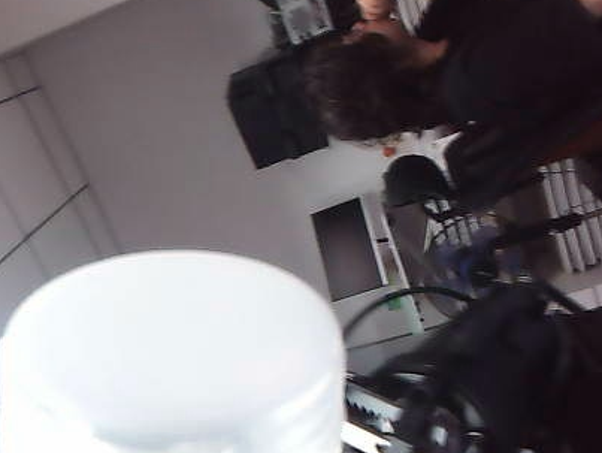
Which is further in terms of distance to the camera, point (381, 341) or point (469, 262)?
point (381, 341)

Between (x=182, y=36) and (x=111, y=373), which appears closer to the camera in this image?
(x=111, y=373)

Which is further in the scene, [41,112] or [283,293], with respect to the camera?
[41,112]

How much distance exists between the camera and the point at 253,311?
0.266ft

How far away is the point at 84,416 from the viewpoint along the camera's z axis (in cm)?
6.6

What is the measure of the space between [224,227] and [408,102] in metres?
1.71

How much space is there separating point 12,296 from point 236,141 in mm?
1119

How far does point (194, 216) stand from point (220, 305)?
298.5 centimetres

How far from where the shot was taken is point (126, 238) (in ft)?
10.09

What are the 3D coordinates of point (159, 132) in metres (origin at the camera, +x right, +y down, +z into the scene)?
(-0.613, -0.407, 2.916)

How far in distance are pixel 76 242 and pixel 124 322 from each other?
298.7cm

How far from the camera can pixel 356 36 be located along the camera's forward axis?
4.771 feet

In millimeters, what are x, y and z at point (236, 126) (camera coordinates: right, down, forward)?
(-254, -394, 2685)

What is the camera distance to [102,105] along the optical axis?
9.496 ft

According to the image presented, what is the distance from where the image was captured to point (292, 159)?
2.74 m

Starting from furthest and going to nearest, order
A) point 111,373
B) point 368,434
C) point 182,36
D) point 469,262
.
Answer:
point 182,36
point 469,262
point 368,434
point 111,373

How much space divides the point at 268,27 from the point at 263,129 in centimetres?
41.9

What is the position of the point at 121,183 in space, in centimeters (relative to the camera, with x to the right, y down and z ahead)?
(-80.2, -19.5, 299.7)

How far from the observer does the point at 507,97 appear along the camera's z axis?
4.405 feet

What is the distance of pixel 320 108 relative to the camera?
145.0 cm

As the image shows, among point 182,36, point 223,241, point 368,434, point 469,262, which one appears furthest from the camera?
point 223,241

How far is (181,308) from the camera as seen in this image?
8.0cm

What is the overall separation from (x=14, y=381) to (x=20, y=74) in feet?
10.10
